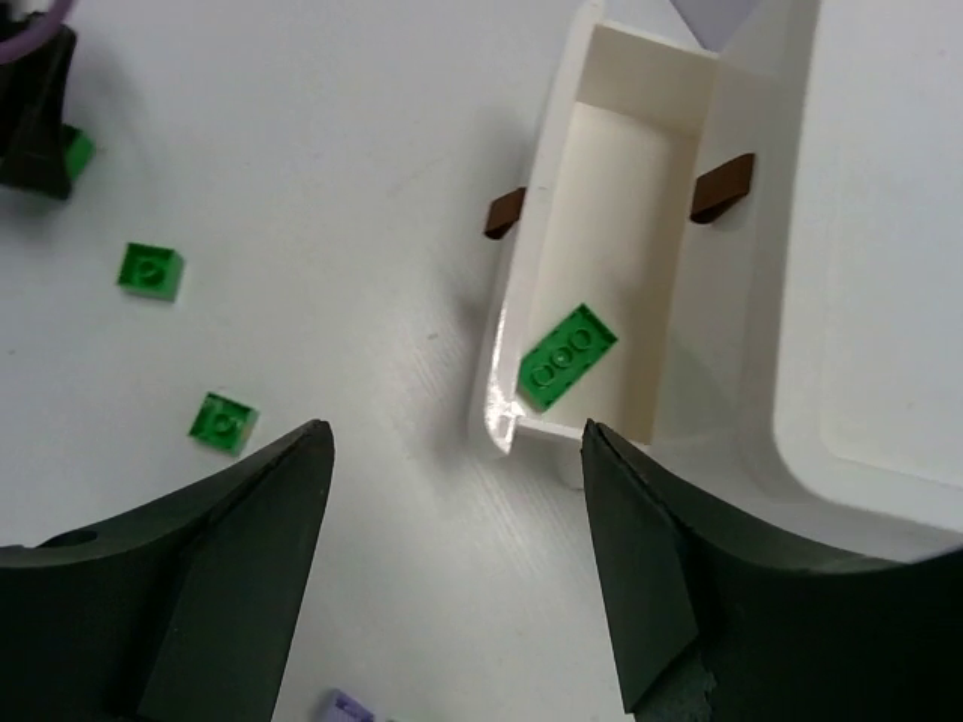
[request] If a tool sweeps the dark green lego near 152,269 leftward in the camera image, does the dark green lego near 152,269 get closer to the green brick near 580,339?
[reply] no
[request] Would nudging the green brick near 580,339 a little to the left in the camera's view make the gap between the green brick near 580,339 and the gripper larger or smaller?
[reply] smaller
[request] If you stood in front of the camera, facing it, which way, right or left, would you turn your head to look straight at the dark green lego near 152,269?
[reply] right
